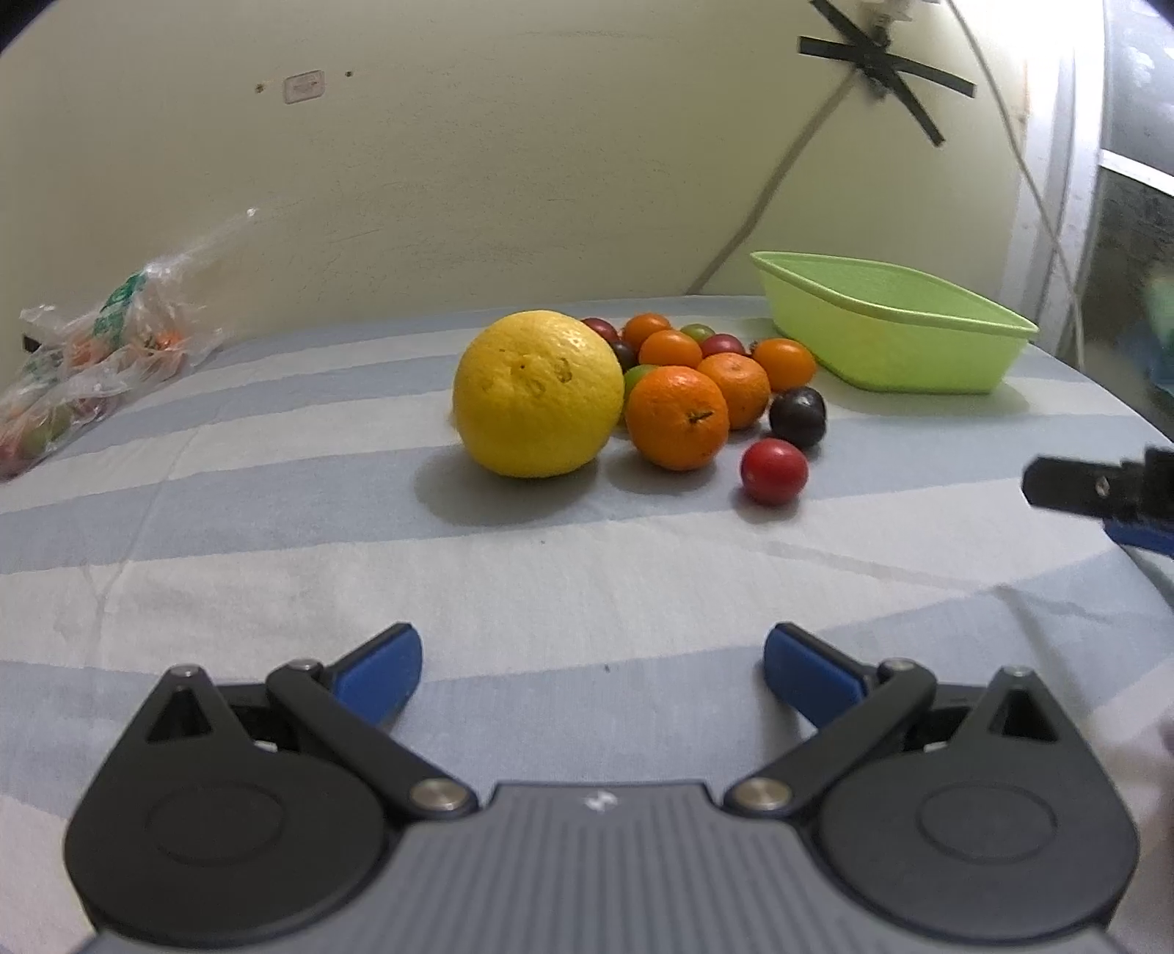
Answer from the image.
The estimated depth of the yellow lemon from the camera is 196 millimetres.
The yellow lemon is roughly 67 millimetres across.
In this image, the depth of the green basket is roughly 264 millimetres.
